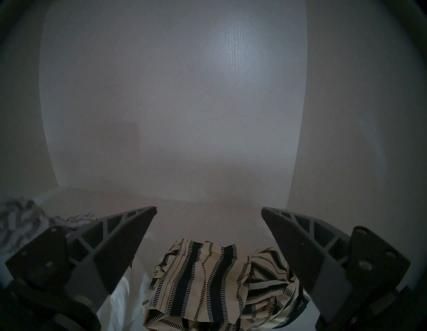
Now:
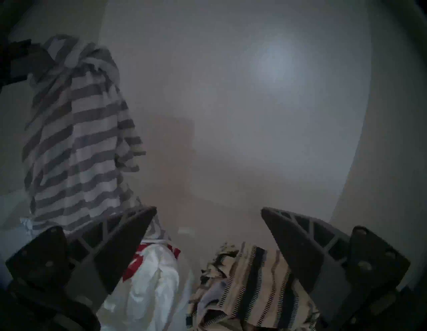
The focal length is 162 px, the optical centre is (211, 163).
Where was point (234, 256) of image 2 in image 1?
[176, 254]
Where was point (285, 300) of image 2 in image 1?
[213, 294]
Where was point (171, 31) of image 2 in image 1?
[101, 39]
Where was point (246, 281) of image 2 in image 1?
[179, 279]
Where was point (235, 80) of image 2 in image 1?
[168, 77]
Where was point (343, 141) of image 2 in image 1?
[285, 118]
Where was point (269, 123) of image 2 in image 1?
[210, 114]
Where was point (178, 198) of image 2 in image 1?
[139, 204]
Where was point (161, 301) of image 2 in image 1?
[115, 305]
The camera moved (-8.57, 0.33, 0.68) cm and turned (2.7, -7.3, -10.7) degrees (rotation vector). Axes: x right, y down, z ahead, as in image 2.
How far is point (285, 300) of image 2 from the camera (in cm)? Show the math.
Match in image 1: (213, 294)
Lens distortion: too large to triangulate
Estimated depth ≈ 14.9 cm
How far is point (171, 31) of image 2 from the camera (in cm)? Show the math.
Match in image 1: (101, 39)
Lens distortion: too large to triangulate
Estimated depth ≈ 46.5 cm
